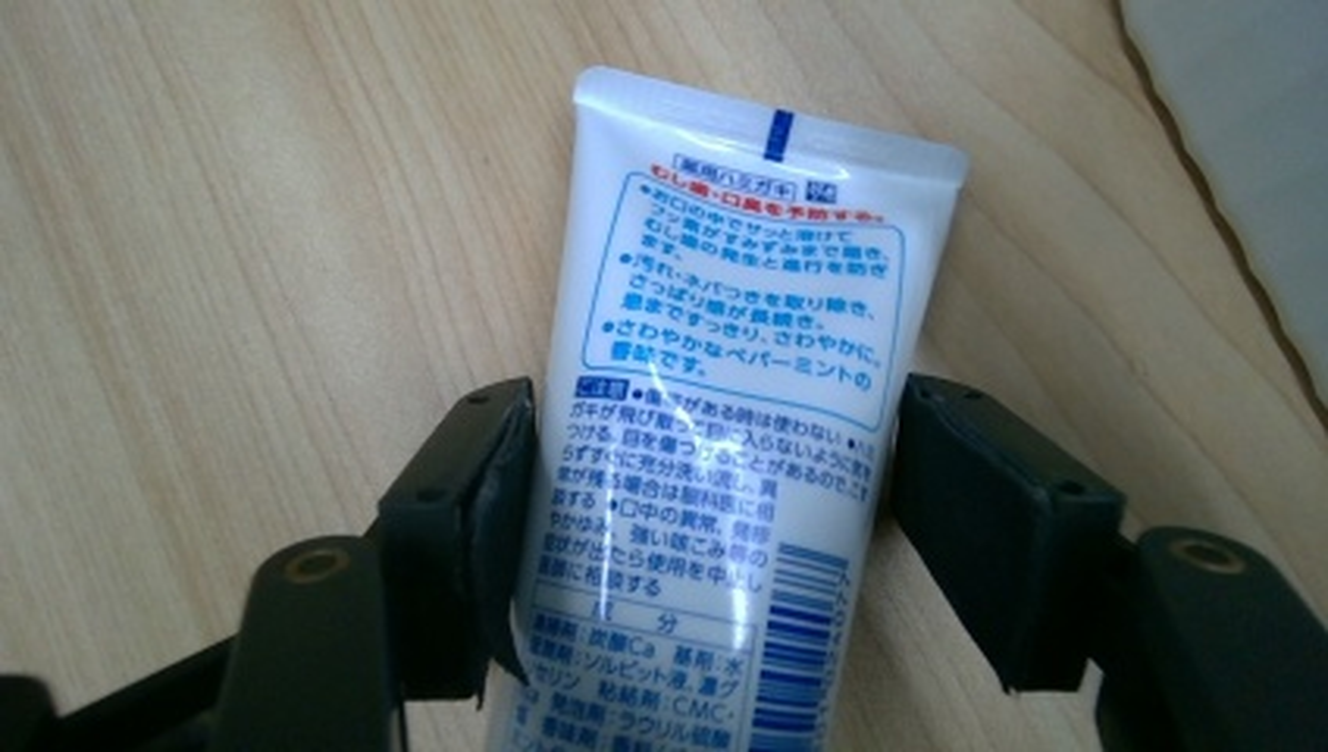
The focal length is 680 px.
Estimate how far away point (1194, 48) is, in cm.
10.1
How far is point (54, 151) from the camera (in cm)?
11.4
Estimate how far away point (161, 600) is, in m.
0.106
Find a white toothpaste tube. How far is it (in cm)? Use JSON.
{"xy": [759, 214], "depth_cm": 10.0}
